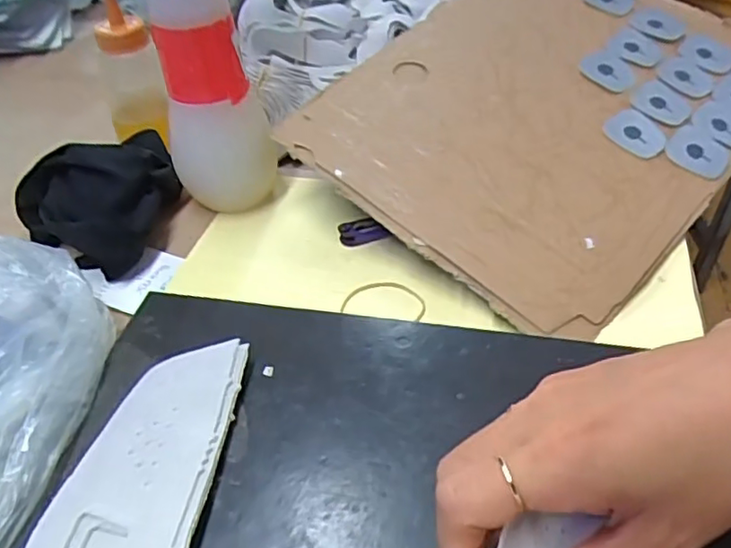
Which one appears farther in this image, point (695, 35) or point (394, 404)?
point (695, 35)

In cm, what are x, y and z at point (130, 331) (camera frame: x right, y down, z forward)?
(-12.8, 3.1, 33.6)

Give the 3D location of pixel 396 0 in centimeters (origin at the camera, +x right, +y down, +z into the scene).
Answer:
(2.9, -25.6, 57.5)

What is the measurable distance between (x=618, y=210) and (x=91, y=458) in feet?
1.053

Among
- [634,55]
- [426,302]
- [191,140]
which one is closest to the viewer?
[426,302]

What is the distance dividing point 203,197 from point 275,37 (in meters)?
0.206

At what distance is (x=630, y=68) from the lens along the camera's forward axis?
44.9 cm

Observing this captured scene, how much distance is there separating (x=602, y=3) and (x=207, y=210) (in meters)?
0.350

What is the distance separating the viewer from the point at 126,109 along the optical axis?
443 millimetres

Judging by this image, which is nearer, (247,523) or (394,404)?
(247,523)

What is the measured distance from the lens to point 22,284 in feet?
1.073

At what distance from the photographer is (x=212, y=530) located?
256 mm

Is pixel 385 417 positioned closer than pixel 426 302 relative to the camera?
Yes

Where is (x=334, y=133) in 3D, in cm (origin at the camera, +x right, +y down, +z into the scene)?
(-2.1, -9.3, 40.5)

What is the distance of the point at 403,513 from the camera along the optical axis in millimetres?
258

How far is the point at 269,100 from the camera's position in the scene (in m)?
0.482

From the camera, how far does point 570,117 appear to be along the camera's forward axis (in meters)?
0.418

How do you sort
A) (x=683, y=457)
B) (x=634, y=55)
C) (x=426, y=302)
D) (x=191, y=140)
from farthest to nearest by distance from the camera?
(x=634, y=55) → (x=191, y=140) → (x=426, y=302) → (x=683, y=457)

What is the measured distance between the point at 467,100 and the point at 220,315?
0.225 meters

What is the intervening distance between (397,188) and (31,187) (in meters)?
0.247

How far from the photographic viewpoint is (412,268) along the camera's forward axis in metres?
0.388

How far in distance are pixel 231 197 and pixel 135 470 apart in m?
0.227

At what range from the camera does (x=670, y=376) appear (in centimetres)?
20.7
